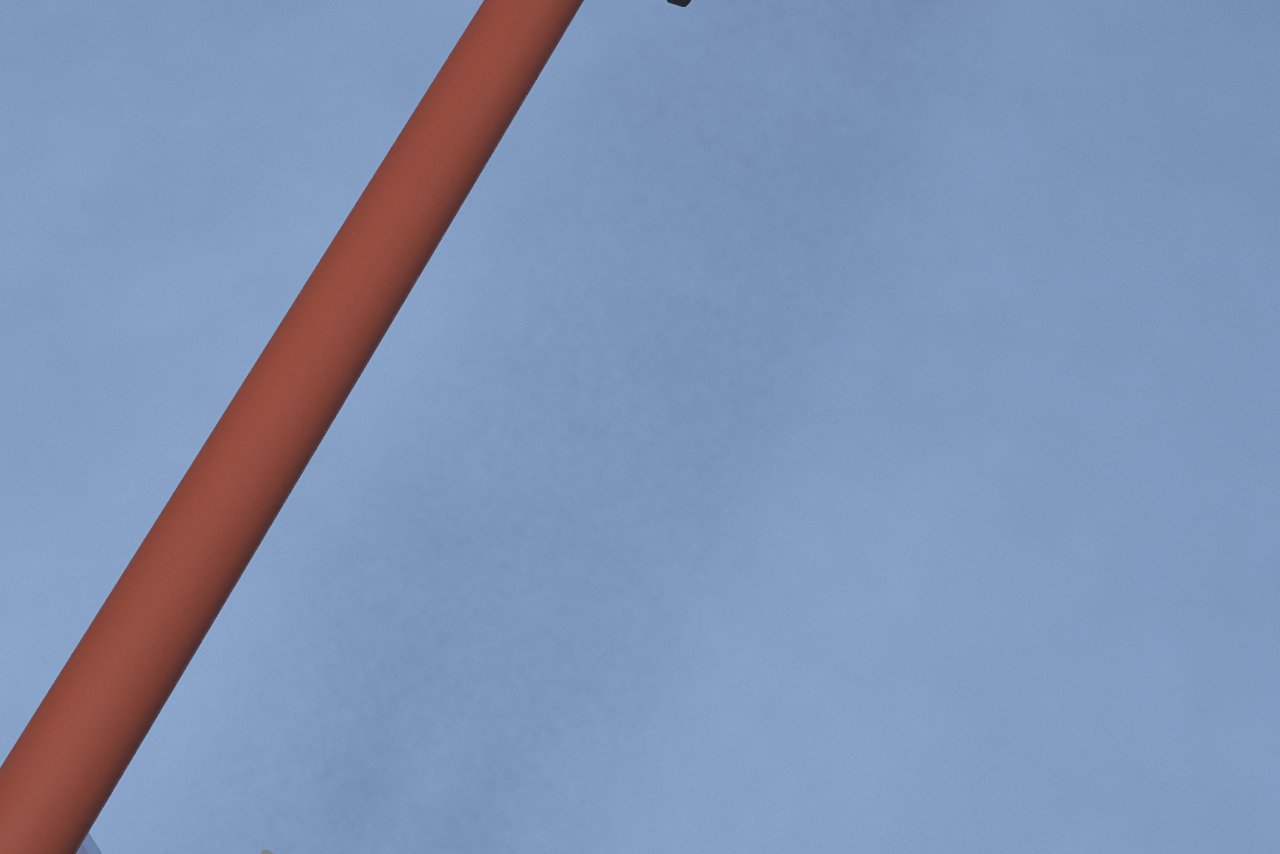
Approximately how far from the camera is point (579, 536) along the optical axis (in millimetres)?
445

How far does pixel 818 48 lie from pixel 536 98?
0.271 feet

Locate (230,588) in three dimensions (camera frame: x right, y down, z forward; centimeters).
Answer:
(-5.5, 2.2, 24.5)

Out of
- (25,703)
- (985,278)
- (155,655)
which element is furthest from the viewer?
(985,278)

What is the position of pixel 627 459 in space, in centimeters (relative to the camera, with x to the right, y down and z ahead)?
(-0.3, 0.8, 45.6)

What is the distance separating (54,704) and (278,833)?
0.617ft

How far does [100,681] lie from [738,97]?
12.68 inches

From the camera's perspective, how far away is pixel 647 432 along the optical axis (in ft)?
1.507

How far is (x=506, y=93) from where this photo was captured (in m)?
0.281

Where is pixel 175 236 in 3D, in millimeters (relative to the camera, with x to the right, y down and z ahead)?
(-125, -51, 489)

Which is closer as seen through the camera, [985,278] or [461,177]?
[461,177]

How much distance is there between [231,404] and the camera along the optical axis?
254 mm

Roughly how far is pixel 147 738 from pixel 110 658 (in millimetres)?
198

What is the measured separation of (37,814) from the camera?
22.3 cm

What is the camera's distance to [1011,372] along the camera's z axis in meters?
0.467

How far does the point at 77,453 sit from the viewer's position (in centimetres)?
45.7

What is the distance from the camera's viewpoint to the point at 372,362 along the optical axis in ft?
1.541

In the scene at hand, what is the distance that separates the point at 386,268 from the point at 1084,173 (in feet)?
0.943

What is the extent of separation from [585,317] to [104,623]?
0.252 m

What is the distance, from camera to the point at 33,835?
8.76 inches

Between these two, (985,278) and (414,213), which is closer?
(414,213)

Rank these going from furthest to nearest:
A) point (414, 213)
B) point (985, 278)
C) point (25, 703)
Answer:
point (985, 278) > point (25, 703) > point (414, 213)
